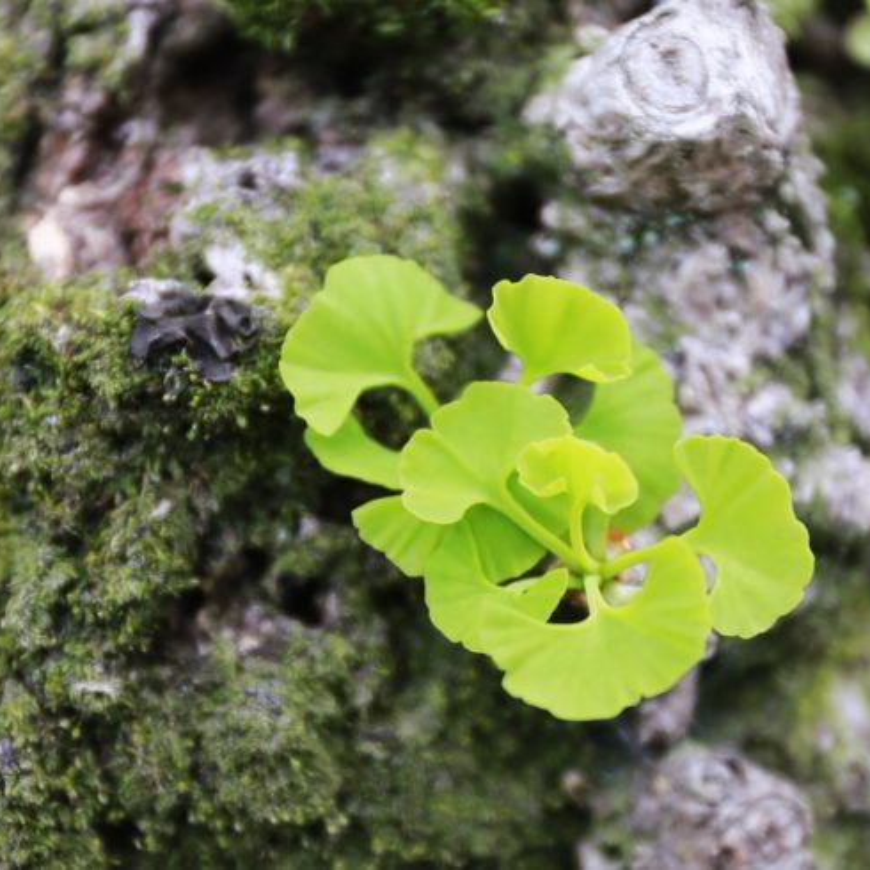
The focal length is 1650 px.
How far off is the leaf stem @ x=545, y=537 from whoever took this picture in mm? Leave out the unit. 245
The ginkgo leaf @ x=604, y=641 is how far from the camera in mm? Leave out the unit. 231
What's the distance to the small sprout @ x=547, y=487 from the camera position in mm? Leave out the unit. 234
